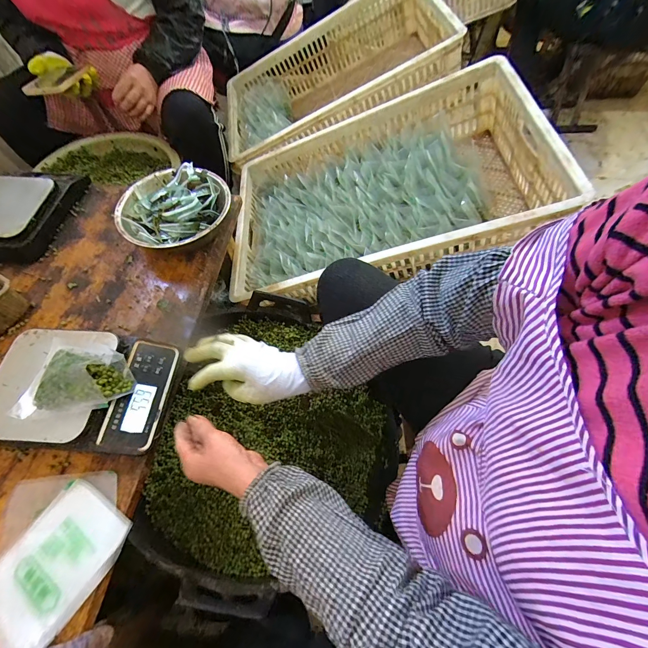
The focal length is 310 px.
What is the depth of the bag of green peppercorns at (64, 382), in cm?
37.7
